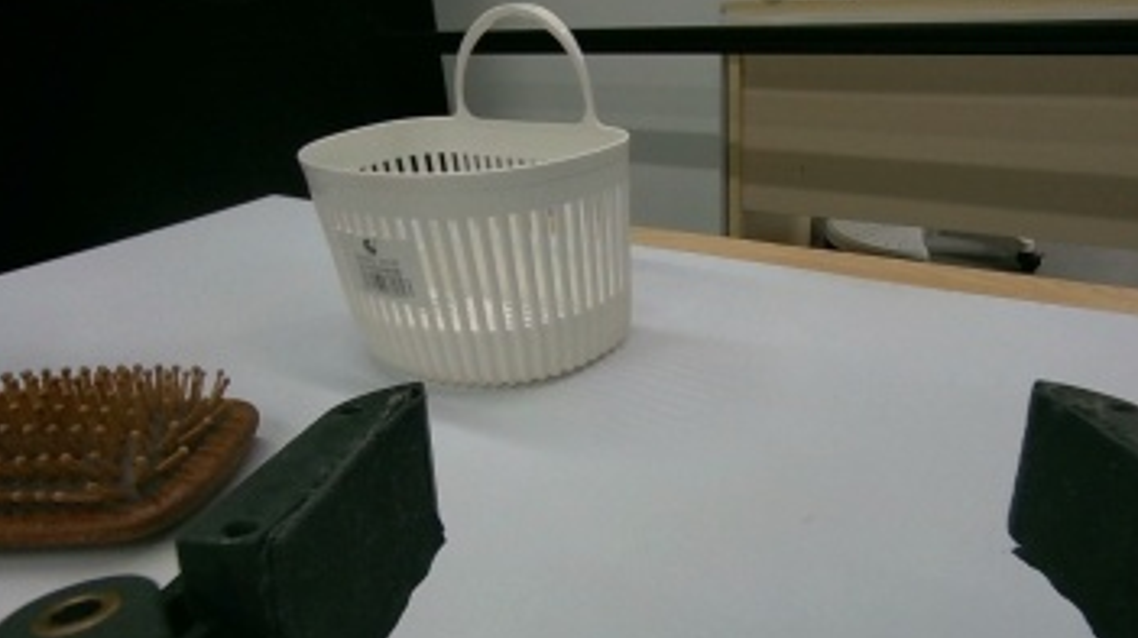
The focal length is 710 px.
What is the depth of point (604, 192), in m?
0.31
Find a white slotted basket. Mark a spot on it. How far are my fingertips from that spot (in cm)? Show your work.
Where the fingertips would meet: pixel (718, 413), depth ≈ 11.2 cm
White slotted basket: pixel (471, 260), depth ≈ 28.7 cm
Forward = object depth - fingertip depth = 28.7 - 11.2 = 17.5 cm
Right of the fingertips ≈ -8.7 cm
Down from the fingertips ≈ -5.2 cm
Distance = sqrt(forward^2 + right^2 + down^2) = sqrt(17.5^2 + (-8.7)^2 + (-5.2)^2) = 20.2 cm
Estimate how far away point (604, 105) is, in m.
1.58
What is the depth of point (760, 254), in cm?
52.5
